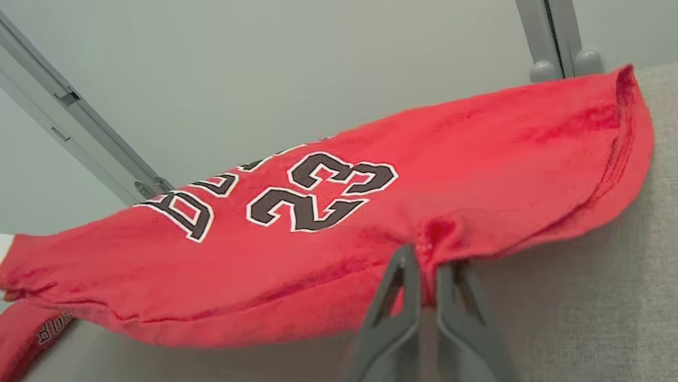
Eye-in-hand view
Prompt: Need the closer of point (366, 63) and point (259, 326) to the camera.
Options: point (366, 63) | point (259, 326)
Response: point (259, 326)

Prompt: Check if point (121, 175) is closer to camera than point (647, 271).
Options: Yes | No
Response: No

Prompt: Is point (635, 287) at a shallower depth than point (344, 32)?
Options: Yes | No
Response: Yes

Prompt: Would you say point (111, 143) lies more than 1600 mm from where the camera is?
Options: Yes | No
Response: No

Prompt: distance from point (344, 32) to point (366, 63)?
Options: 62 mm | 30 mm
Response: 62 mm

